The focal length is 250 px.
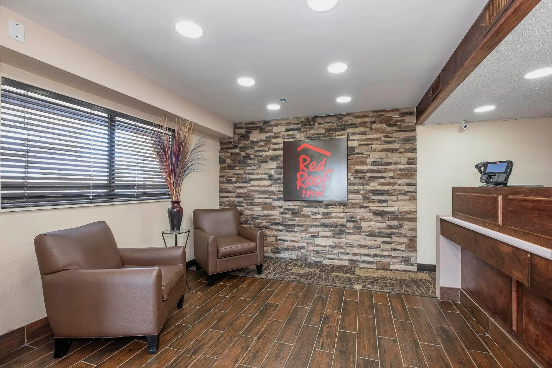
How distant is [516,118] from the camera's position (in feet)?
10.9

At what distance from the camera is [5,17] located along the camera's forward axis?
164 centimetres

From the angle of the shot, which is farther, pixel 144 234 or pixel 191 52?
pixel 144 234

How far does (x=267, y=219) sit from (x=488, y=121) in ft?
11.7

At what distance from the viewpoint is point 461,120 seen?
3449 mm

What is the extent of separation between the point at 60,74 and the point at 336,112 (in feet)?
11.0

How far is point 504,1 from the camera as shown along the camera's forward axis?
136 cm

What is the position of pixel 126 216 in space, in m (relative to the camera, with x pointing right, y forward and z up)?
(-1.72, 2.89, -0.37)

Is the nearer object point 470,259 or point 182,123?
point 470,259

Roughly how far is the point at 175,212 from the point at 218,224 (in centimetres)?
95

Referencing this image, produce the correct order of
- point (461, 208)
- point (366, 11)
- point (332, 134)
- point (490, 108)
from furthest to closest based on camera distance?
point (332, 134) > point (490, 108) > point (461, 208) > point (366, 11)

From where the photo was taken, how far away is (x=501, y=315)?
6.64 ft

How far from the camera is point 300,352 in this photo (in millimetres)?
1923

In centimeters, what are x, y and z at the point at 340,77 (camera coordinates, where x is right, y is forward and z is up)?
(68, 264, 113)

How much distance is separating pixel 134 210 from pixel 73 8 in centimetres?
203

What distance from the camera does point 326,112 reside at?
3.96 m

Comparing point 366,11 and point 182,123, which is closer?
point 366,11

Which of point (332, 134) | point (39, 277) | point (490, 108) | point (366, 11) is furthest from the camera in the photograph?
point (332, 134)

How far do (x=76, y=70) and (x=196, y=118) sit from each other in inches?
62.7

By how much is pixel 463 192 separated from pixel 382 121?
1770 millimetres

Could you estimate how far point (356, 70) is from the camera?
250 cm

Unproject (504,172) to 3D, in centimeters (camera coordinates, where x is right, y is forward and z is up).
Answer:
(191, 210, 10)

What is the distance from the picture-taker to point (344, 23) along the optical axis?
5.81 feet
